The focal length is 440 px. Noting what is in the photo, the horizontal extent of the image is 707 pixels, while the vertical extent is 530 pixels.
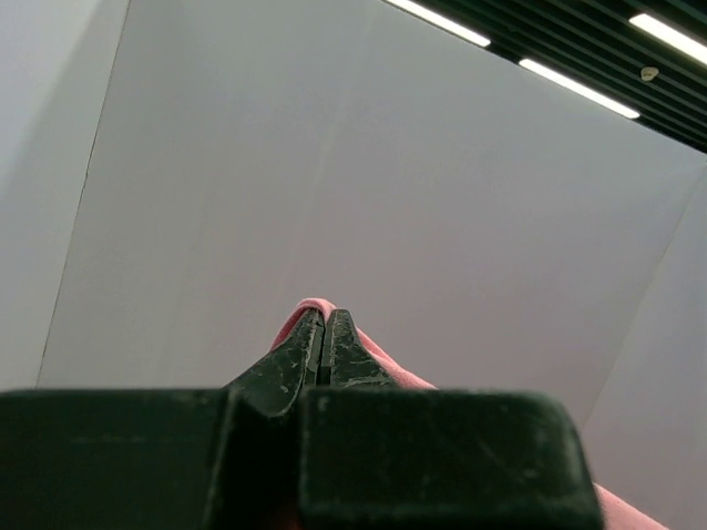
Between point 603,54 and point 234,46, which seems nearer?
point 234,46

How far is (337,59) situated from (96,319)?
2.148ft

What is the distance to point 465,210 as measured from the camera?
2.968ft

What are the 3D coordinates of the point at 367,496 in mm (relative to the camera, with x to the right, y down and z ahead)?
(1, 16, 30)

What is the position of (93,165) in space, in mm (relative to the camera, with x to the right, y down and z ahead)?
(-450, -172, 740)

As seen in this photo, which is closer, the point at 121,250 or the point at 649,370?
the point at 121,250

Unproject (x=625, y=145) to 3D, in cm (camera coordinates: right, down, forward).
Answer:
(59.0, -25.8, 94.8)

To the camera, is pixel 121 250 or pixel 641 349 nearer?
pixel 121 250

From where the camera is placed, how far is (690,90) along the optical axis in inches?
83.07

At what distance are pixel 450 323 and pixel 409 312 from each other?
100mm

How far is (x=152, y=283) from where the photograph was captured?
0.805 m

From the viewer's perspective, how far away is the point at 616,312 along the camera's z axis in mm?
1035

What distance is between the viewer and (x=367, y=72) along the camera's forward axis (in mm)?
807

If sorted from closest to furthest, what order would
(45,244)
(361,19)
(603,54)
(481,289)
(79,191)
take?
(45,244)
(79,191)
(361,19)
(481,289)
(603,54)

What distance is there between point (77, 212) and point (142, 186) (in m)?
0.121

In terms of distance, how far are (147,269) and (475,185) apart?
2.178 feet

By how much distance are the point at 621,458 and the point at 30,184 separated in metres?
1.229

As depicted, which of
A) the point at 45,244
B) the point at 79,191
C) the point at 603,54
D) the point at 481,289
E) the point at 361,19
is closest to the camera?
the point at 45,244

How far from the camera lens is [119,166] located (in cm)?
74.9

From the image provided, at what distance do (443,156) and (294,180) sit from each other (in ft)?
0.988

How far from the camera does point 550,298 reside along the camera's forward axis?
0.990 meters

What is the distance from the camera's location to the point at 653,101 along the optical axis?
211.2 cm

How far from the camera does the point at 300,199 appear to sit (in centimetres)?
83.2
